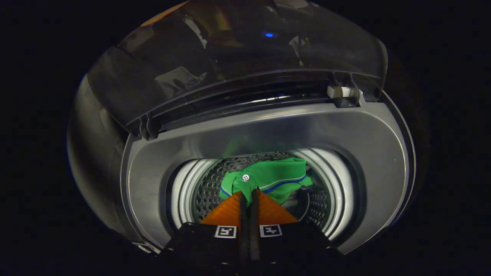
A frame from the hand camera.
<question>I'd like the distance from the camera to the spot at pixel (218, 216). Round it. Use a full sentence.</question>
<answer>In this image, the depth of the spot at pixel (218, 216) is roughly 0.09 m.</answer>
